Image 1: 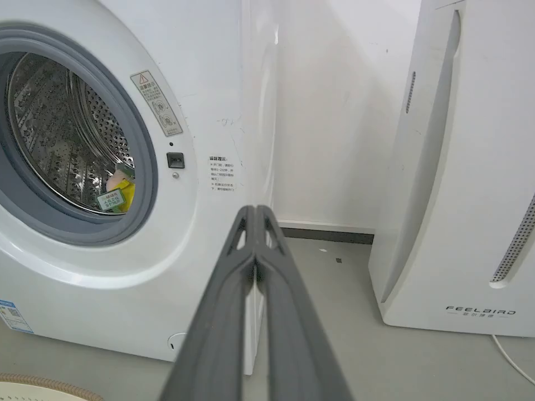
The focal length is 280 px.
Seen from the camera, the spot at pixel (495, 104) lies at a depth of 41 cm.
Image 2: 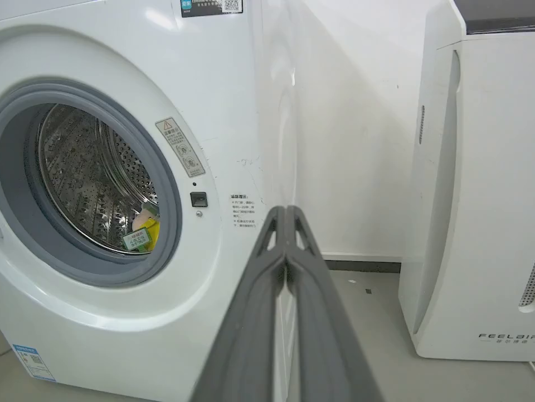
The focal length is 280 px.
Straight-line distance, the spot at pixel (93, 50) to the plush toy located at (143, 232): 37 cm.
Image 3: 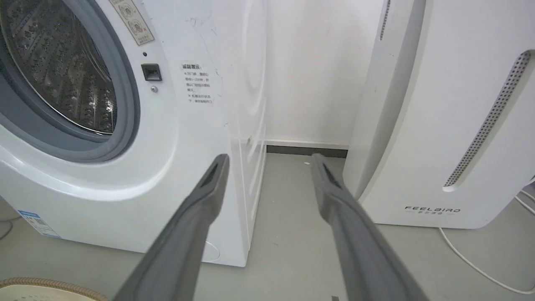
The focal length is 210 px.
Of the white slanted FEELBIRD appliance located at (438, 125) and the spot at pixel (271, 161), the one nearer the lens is the white slanted FEELBIRD appliance located at (438, 125).
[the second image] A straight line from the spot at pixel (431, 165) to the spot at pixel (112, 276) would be 62 cm long.
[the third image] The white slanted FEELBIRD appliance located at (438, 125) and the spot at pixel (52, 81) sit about 83 cm from each other.
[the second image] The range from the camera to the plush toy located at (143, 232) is 60 cm.
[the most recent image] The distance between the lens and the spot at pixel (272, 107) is 80 cm.
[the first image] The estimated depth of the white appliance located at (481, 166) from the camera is 46 cm.
